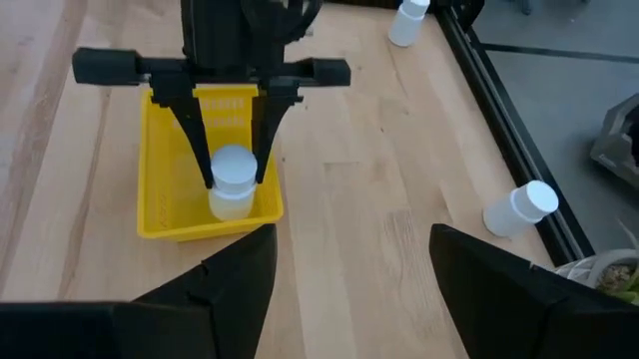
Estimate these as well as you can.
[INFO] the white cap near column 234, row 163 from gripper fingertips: 16.3 centimeters
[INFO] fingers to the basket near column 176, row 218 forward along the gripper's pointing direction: 18.3 centimeters
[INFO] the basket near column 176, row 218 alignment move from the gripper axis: left by 15.0 centimeters, down by 8.8 centimeters
